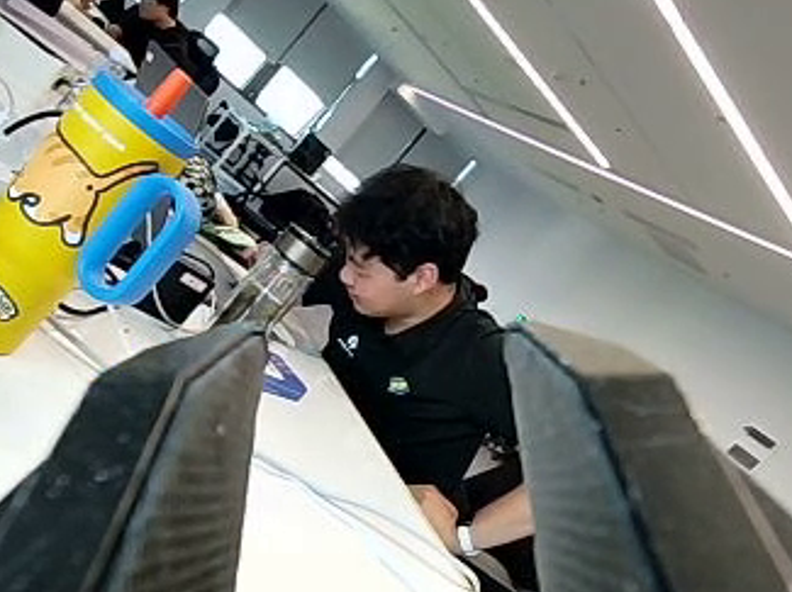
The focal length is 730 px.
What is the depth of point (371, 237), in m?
1.066
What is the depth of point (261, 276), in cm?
83.7
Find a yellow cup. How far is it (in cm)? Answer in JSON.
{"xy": [98, 174], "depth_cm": 42.5}
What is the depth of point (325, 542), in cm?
58.2
